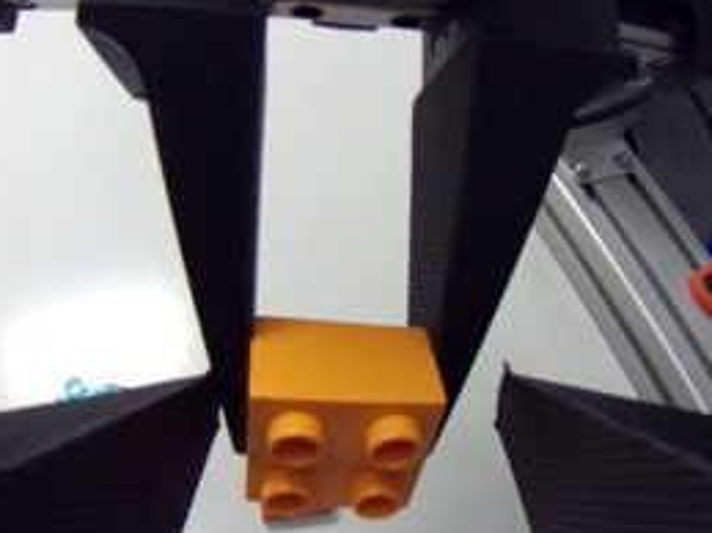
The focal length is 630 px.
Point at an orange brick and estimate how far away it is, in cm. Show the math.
Location: (339, 416)
Opposite edges: (245, 417), (437, 428)
Size in the image = √((437 − 245)² + (428 − 417)²) = 192 px
True size ≈ 3.1 cm
Distance = focal length × true size / size in the image = 630 × 3.1 / 192 = 10.2 cm
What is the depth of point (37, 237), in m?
0.309
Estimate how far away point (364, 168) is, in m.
0.383
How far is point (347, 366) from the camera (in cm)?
9.9
